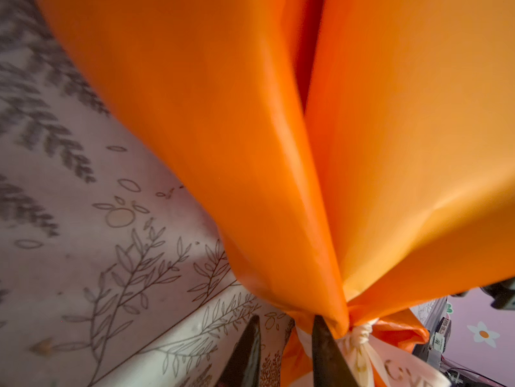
Query: In camera terms, does the TCP go up or down to point at the cream ribbon?
Result: down
Query: In camera terms, does the TCP go up or down to point at the orange wrapping paper @ (452,120)?
Result: up
Query: Q: lateral offset of the orange wrapping paper @ (452,120) from the end effector's fingertips. Use centimetres.
Result: 3.7 cm to the right
